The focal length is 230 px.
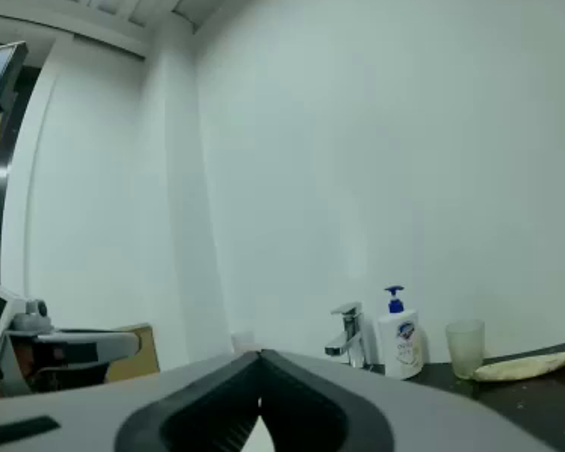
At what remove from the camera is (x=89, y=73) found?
37.86 inches

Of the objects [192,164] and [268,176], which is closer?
[268,176]

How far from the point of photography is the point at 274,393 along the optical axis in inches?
3.32

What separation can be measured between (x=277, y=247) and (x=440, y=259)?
479 millimetres

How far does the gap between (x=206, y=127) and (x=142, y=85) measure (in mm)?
627

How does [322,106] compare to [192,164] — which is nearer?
[322,106]

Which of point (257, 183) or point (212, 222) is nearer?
point (257, 183)

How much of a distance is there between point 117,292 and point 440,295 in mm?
1207

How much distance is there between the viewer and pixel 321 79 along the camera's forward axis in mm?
702

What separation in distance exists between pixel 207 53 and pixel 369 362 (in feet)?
5.299

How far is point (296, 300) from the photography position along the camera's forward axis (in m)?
0.706

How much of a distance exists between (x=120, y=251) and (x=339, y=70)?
1.170 m

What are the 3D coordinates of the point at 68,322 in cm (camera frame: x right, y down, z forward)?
(-89.4, 39.9, 67.1)

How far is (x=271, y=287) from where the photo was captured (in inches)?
30.04

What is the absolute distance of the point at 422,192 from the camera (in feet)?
1.732

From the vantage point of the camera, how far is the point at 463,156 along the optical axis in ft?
1.550

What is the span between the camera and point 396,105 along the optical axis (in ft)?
1.862

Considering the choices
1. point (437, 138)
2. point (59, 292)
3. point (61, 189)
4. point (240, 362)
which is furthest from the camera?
point (61, 189)

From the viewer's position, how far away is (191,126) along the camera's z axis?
1.024m

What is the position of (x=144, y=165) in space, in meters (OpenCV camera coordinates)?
(-0.663, -0.304, 0.978)

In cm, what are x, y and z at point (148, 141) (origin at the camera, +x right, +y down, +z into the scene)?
(-64.3, -42.5, 97.6)

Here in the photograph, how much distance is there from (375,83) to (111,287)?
1.285 meters

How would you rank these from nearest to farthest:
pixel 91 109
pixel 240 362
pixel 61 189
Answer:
pixel 240 362 < pixel 61 189 < pixel 91 109
